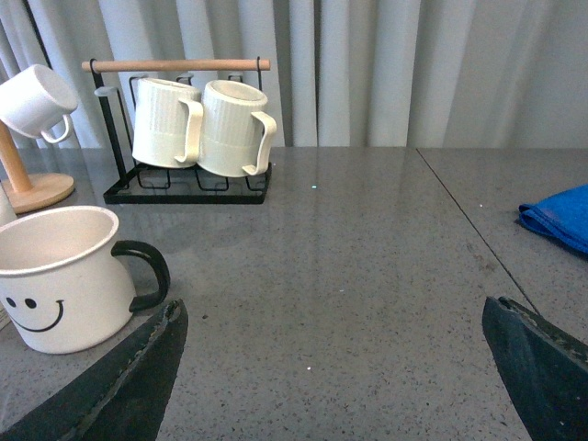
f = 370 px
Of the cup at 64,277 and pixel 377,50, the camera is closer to the cup at 64,277.
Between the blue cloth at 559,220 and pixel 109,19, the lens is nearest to the blue cloth at 559,220.
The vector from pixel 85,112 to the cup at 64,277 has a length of 572 mm.
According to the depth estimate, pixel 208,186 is 543 mm from the camera.
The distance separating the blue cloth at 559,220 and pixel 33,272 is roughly 500 mm.
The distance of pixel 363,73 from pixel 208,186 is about 361 mm.
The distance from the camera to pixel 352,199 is 508 mm.
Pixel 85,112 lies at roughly 700 mm from the camera.
